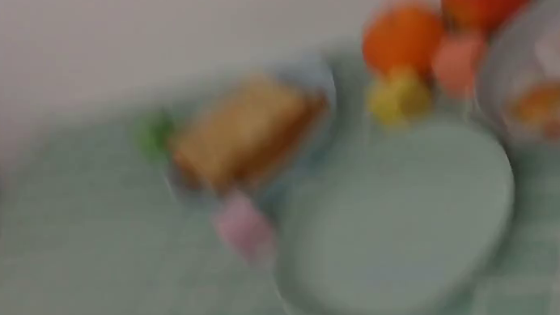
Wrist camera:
Tell me how wide the pale mint-green plate is. A rough figure will do. -> 0.18 metres
